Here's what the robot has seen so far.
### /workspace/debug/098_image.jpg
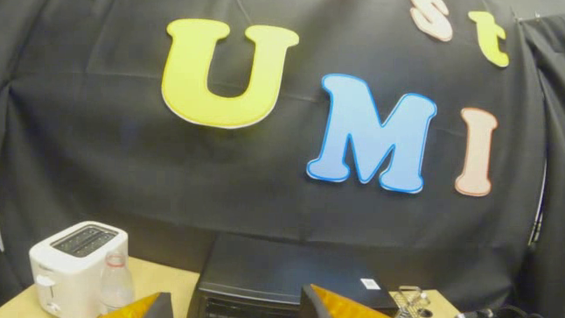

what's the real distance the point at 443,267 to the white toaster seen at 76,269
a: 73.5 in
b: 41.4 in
b

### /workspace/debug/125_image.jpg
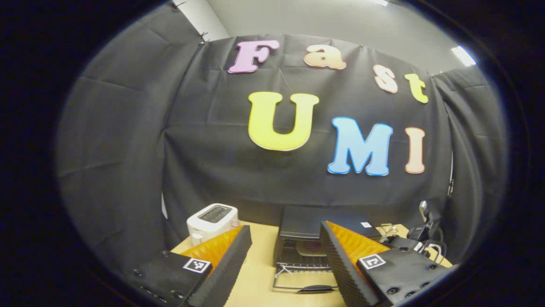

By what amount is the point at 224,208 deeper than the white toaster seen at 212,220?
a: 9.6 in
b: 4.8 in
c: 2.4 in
b

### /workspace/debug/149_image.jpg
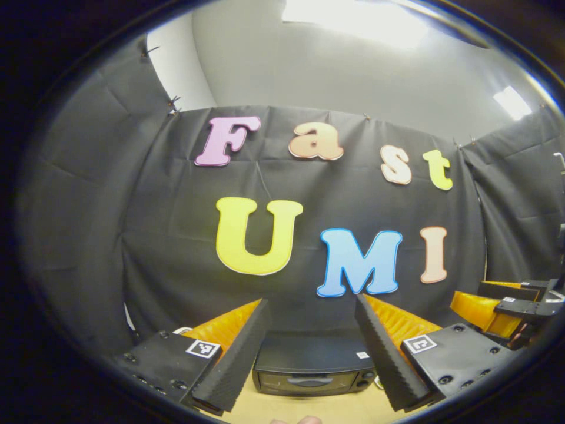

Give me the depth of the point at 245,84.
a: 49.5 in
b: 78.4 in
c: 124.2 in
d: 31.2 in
b

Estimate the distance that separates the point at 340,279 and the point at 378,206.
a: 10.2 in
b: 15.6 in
b

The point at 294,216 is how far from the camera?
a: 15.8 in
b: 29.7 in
b

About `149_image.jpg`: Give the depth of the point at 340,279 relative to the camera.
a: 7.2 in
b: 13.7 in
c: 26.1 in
c

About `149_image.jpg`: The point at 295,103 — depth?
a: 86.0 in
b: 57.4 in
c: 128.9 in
a

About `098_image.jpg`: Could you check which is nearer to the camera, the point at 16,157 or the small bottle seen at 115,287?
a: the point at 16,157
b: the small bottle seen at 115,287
b

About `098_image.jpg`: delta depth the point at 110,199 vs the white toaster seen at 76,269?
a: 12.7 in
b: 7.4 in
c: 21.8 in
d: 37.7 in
a

